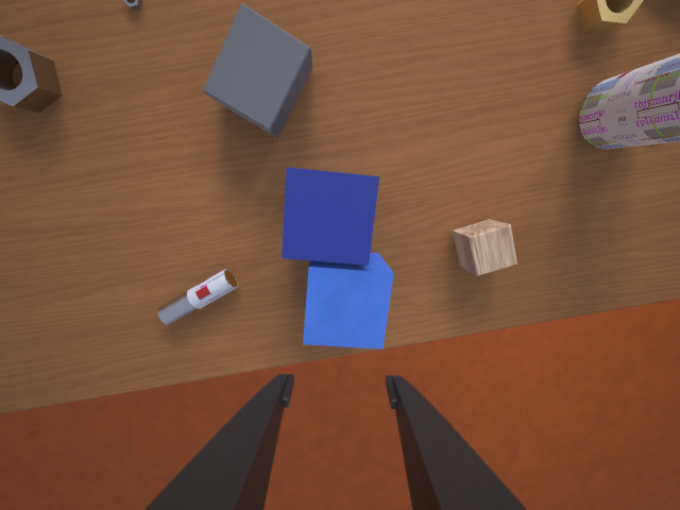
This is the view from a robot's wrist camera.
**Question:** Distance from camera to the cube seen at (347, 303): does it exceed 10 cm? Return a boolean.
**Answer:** True

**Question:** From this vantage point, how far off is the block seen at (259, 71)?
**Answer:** The depth is 19.5 cm.

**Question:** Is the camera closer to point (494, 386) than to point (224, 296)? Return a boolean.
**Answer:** False

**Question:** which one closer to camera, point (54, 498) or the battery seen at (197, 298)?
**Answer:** The battery seen at (197, 298) is the nearer one.

